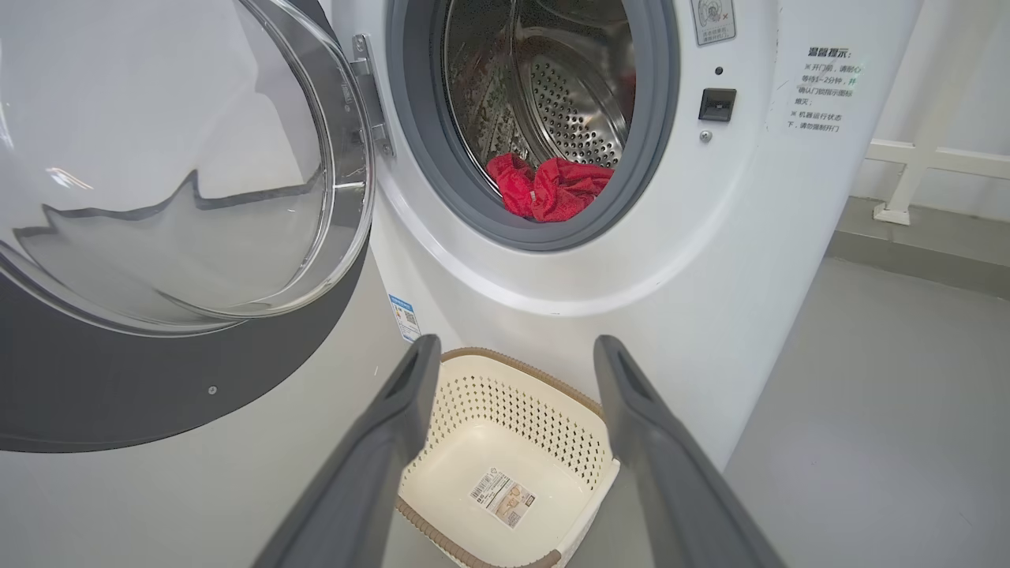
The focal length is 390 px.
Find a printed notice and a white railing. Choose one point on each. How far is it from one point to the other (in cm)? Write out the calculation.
Printed notice: at (506, 499), depth ≈ 54.6 cm
White railing: at (920, 155), depth ≈ 85.4 cm
Offset across the image ≈ 116.4 cm
Depth offset = 85.4 − 54.6 = 30.8 cm
Distance = √(offset across the image² + depth offset²) = √(116.4² + 30.8²) = 120.4 cm
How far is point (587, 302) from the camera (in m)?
0.46
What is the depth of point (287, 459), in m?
0.63
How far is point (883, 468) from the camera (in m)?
0.53
